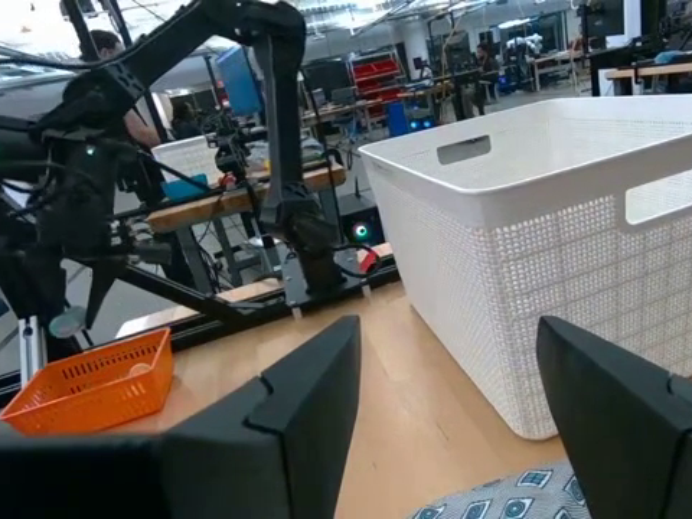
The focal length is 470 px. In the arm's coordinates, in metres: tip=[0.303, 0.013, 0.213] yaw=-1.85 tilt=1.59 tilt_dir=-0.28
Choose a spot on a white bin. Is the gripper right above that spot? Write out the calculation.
White bin: at (601, 216)
Going straight down, the gripper lands: below the image
Gap right in the image ≈ 0.104 m
Gap up in the image ≈ 0.200 m
Image right, in the arm's axes = (cos(yaw), sin(yaw)) = (cos(-1.85), sin(-1.85)) = (-0.276, -0.961)
Image up, in the arm's axes = (-sin(yaw), cos(yaw)) = (0.961, -0.276)
Move = gap right × image right + gap up × image up = 0.104 × (-0.276, -0.961) + 0.200 × (0.961, -0.276) = (0.163, -0.155) m
New position = tip + move = (0.303, 0.013) + (0.163, -0.155) = (0.466, -0.142) m
Length of the move = √(0.163² + (-0.155)²) = 0.225 m
Lined up (within 0.02 m)? 0.225 ≥ 0.02, so no
